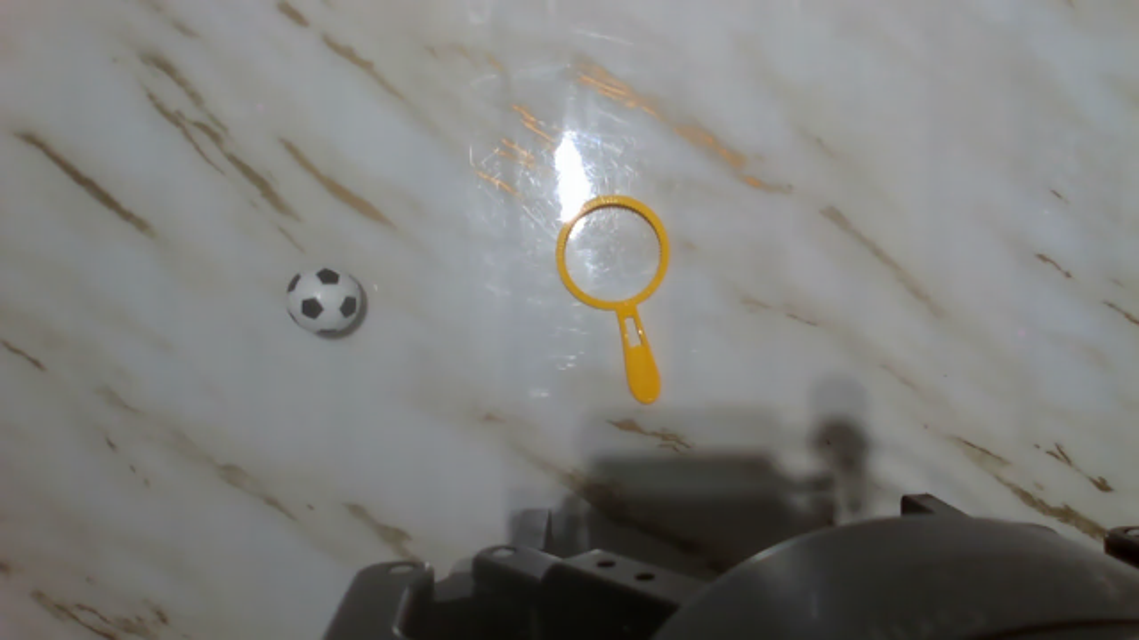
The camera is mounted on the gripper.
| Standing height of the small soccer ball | 3.4 cm. |
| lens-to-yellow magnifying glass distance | 42.8 cm. |
